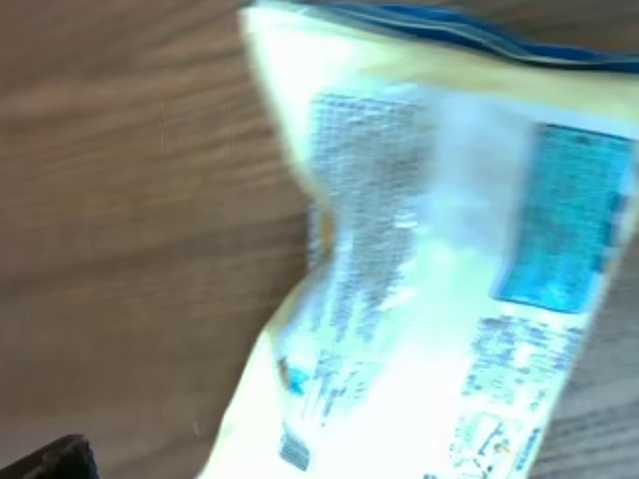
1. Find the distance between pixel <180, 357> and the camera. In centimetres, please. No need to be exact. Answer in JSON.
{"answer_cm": 30}
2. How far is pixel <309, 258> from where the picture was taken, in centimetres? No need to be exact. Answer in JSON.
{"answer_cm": 26}
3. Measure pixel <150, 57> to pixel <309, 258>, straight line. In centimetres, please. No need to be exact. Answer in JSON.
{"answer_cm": 10}
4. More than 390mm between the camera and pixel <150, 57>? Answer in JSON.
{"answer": false}
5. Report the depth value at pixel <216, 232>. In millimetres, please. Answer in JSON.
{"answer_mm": 271}
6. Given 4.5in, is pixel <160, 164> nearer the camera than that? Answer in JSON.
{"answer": false}
